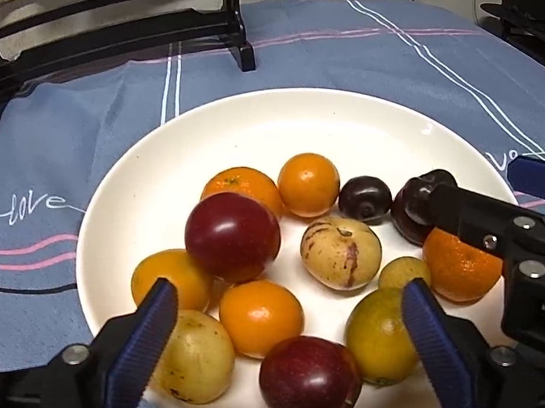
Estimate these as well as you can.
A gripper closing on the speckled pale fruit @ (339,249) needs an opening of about 3.9 centimetres.
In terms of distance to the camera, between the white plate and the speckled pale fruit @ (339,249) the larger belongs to the white plate.
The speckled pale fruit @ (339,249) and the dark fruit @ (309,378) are 6.7 centimetres apart.
